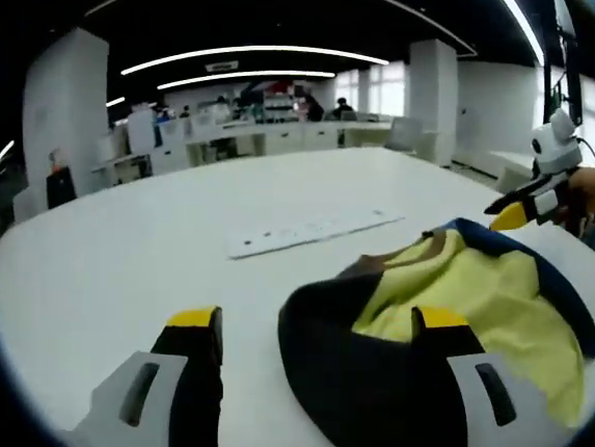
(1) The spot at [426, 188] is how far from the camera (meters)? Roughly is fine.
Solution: I'd estimate 0.47 meters.
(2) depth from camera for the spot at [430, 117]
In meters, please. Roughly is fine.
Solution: That's 3.13 meters.
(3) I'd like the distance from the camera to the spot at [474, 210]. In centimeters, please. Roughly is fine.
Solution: Depth: 36 centimeters.
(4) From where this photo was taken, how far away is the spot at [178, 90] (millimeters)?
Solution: Looks like 4336 millimeters.
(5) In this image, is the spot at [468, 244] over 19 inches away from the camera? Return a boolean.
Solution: False
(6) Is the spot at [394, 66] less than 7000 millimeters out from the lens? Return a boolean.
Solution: True
